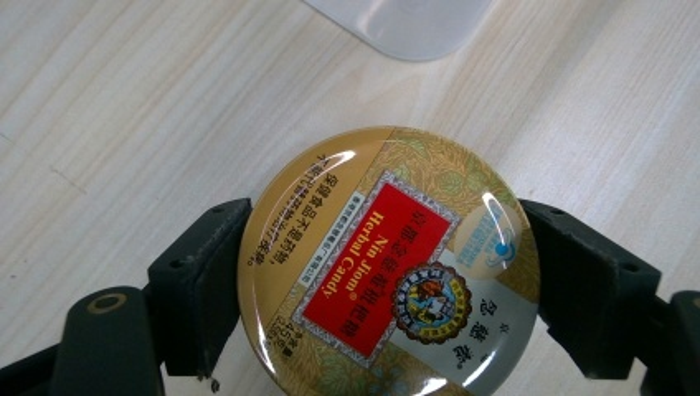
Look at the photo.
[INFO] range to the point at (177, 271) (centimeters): 6.5
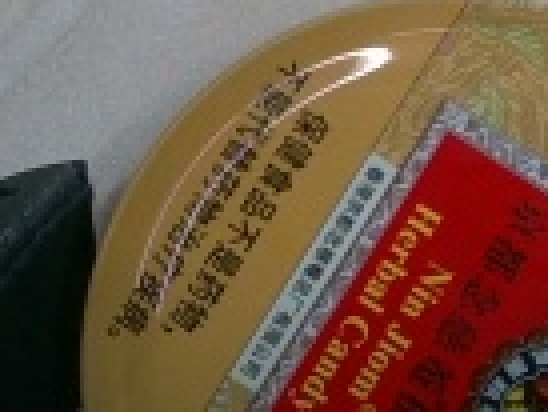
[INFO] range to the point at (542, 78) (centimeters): 8.1
